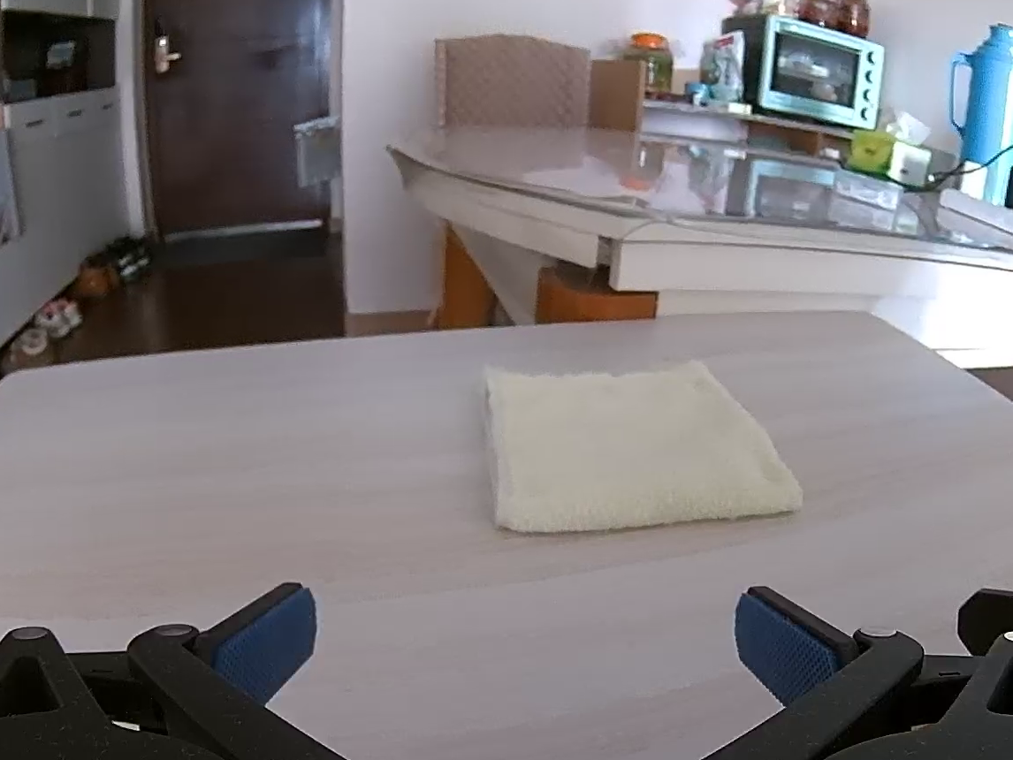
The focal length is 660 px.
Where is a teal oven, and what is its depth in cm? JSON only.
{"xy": [814, 68], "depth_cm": 161.9}
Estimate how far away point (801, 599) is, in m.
0.259
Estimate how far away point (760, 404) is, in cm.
41.8
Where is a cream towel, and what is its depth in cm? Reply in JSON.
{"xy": [633, 455], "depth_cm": 33.8}
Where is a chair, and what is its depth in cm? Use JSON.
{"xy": [514, 81], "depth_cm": 159.1}
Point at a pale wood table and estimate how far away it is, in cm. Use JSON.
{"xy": [169, 466], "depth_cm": 32.1}
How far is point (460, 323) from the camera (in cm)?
119.6
